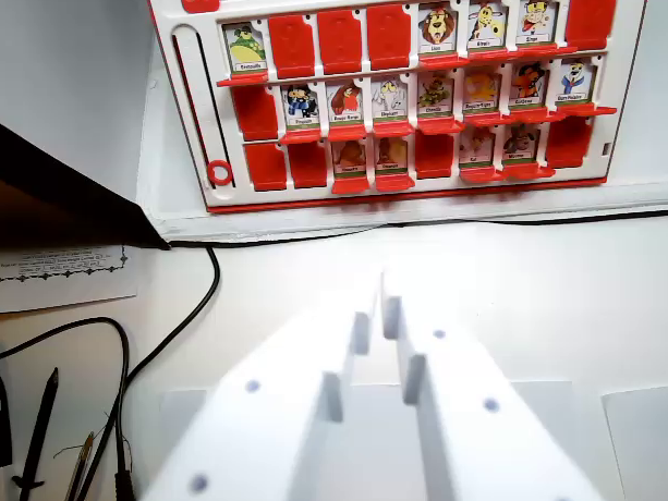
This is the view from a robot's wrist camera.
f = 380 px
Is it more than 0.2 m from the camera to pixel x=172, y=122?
Yes

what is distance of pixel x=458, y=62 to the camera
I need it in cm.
24.0 cm

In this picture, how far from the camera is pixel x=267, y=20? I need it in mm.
243 mm

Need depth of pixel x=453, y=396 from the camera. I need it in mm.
61 mm

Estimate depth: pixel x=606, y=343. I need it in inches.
10.9 in

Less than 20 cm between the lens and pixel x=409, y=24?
No

